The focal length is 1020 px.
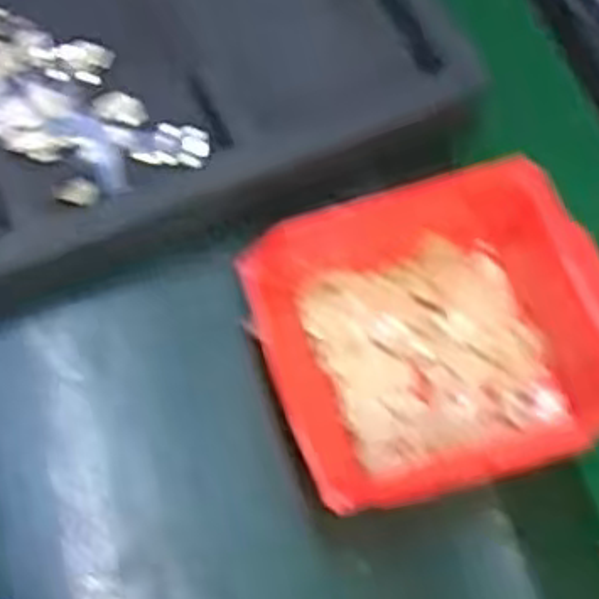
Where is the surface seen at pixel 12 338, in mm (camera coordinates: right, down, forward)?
(-135, 18, 468)

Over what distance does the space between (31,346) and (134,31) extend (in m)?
0.183

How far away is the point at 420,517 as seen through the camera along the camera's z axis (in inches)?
18.35

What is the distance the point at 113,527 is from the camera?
1.436ft

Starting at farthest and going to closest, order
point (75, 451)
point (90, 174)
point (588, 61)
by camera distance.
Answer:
point (588, 61)
point (90, 174)
point (75, 451)

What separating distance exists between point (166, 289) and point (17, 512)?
13.0 cm

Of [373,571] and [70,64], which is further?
[70,64]

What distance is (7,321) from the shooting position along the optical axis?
0.471m

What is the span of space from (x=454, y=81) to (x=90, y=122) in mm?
184

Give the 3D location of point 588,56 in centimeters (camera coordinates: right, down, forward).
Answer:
(14.6, -12.5, 56.4)

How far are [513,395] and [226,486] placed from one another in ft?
0.451

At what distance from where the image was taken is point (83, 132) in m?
0.508

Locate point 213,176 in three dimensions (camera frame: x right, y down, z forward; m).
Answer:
(-0.042, -0.059, 0.493)

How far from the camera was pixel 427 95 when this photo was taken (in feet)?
1.753

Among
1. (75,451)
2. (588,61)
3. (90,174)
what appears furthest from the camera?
(588,61)

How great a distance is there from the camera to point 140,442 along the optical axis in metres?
0.459

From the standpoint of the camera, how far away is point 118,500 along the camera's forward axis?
0.444 m

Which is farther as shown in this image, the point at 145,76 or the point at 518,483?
the point at 145,76

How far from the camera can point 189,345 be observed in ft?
1.586

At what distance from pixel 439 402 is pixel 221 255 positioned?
0.406ft

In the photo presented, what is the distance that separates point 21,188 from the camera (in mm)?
488

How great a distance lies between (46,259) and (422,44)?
0.221 metres
